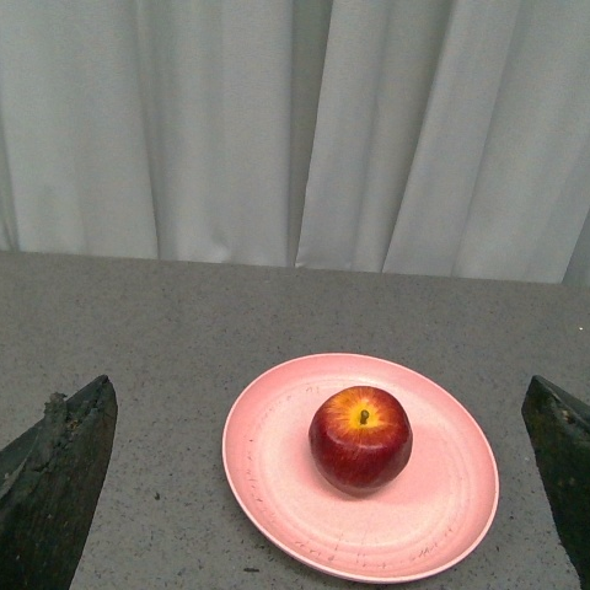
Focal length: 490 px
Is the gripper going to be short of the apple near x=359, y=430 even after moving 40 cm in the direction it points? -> no
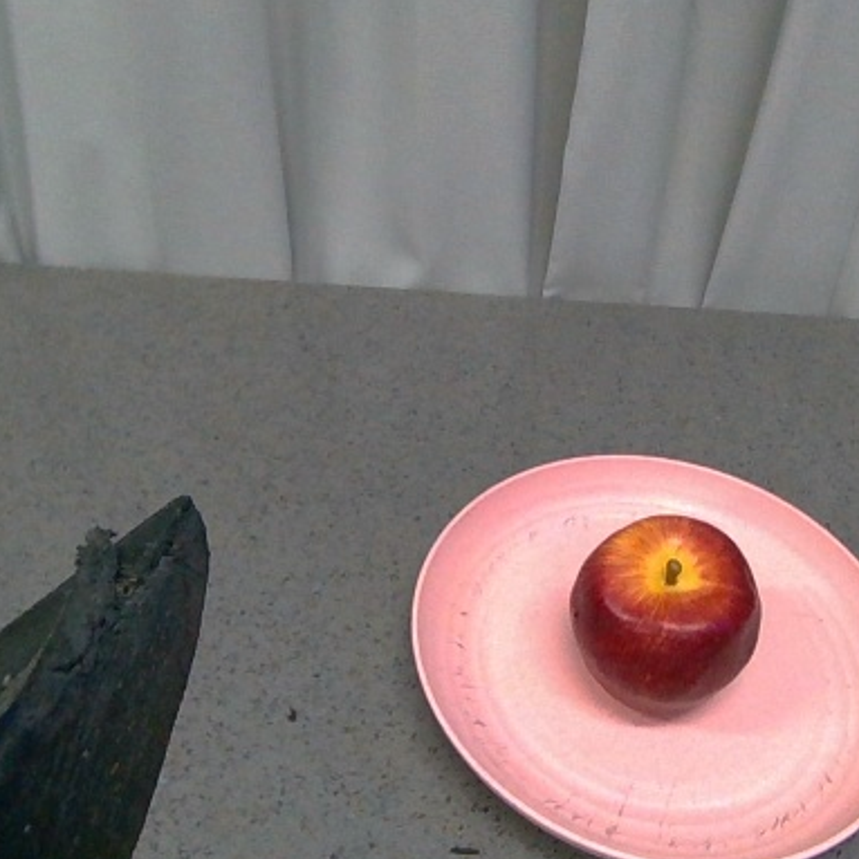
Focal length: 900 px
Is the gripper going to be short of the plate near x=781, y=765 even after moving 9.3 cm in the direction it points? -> yes
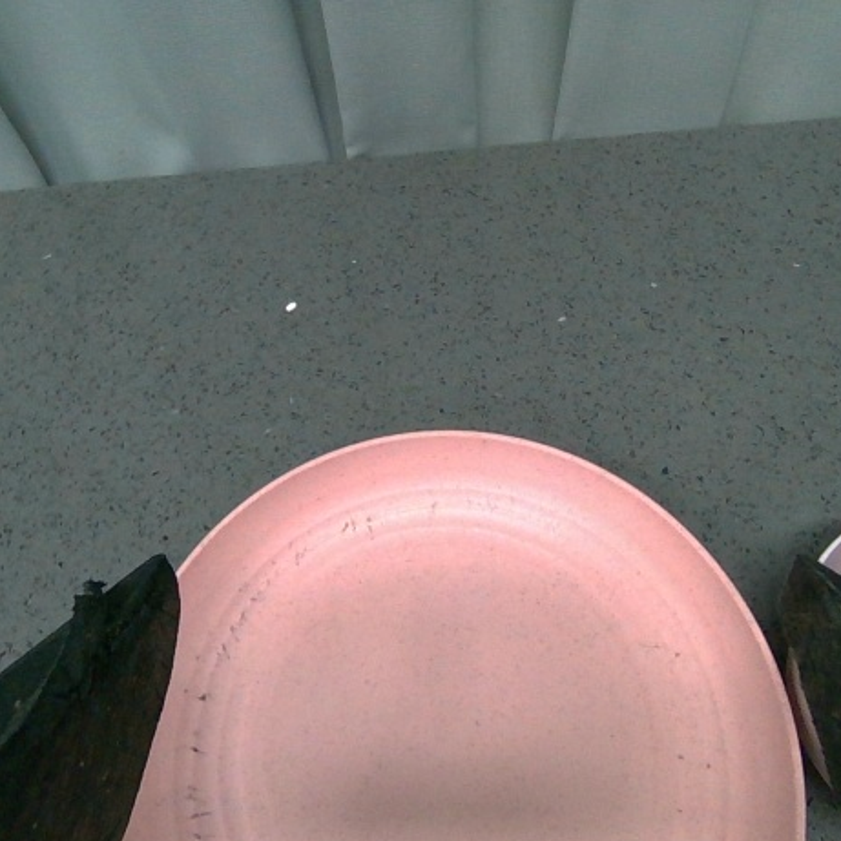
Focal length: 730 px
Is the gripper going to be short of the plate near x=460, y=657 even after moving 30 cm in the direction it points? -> no
